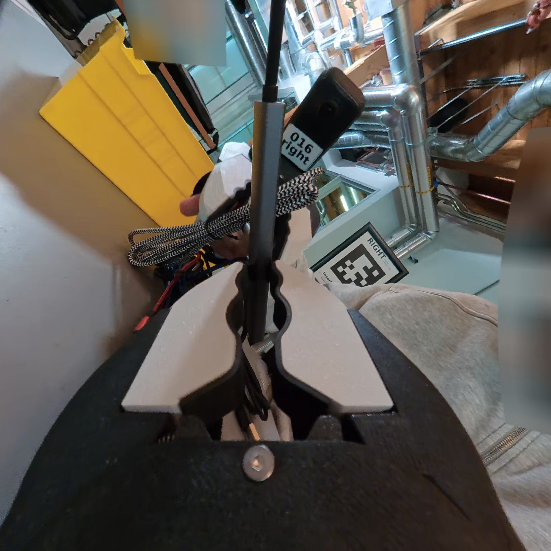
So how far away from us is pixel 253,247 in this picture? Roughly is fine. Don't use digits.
twelve centimetres
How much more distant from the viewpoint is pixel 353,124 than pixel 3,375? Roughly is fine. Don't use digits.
three hundred twenty-four centimetres
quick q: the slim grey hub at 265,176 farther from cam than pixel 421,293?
no
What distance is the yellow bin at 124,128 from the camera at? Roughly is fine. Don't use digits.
twenty-five centimetres
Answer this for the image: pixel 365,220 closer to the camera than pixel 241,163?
no
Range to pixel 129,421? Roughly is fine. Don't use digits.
six centimetres
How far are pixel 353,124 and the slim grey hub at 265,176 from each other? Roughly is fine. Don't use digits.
three hundred eighty-one centimetres
